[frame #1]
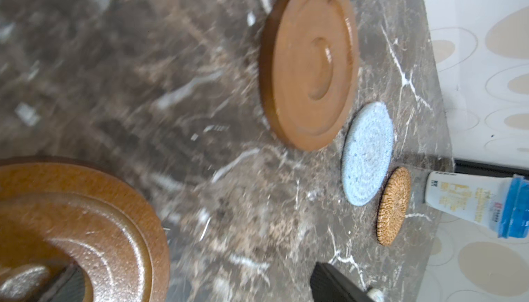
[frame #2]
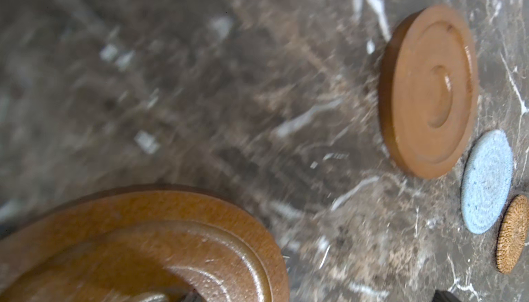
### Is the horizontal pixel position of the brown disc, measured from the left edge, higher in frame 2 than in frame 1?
Yes

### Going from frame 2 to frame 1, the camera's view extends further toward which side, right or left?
Right

